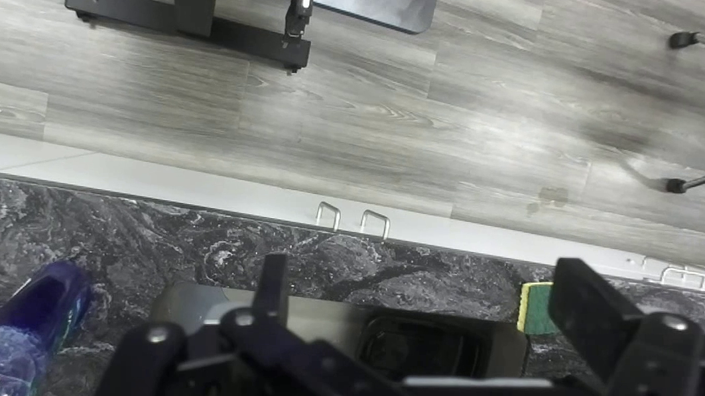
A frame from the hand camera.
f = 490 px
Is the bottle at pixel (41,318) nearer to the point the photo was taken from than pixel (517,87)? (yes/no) Yes.
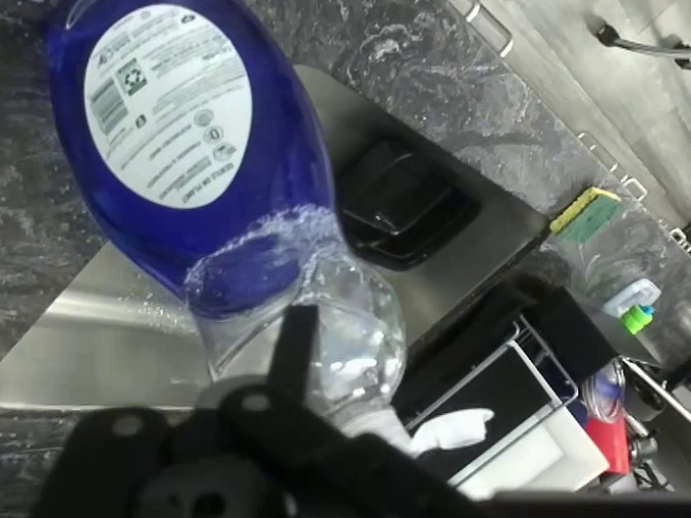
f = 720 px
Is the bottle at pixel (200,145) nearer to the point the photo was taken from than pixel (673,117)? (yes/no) Yes.
